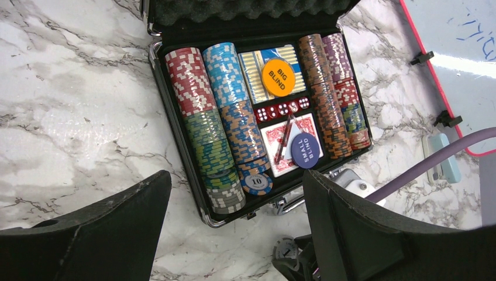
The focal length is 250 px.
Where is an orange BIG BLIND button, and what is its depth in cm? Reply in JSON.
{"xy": [278, 74], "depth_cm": 32.3}
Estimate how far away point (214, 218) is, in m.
0.27
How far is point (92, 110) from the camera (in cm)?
25.5
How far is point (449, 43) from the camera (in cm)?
51.2
